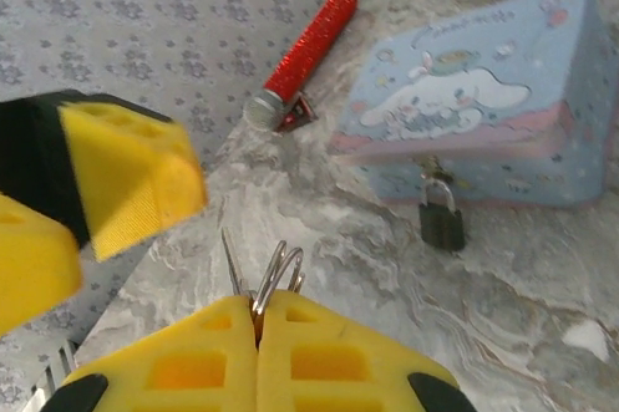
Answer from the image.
Suppose another picture is butted against this photo's right edge. Is the padlock nearer that shared border than the opposite edge? -> Yes.
If the red glittery tube's image x-coordinate (increasing rightward) were mistakenly reported using the padlock's, would the value be too large or too small? -> Too large.
Moving straight at a fixed speed, which of the red glittery tube or the padlock would take the camera fewer seconds to touch? -> The padlock.
If y increases upward from the bottom of the image, is the y of the red glittery tube minus the y of the padlock negative or positive? -> Positive.
Comparing closeness to the camera, which of these claims is accurate: the red glittery tube is nearer or the padlock is nearer? -> The padlock is nearer.
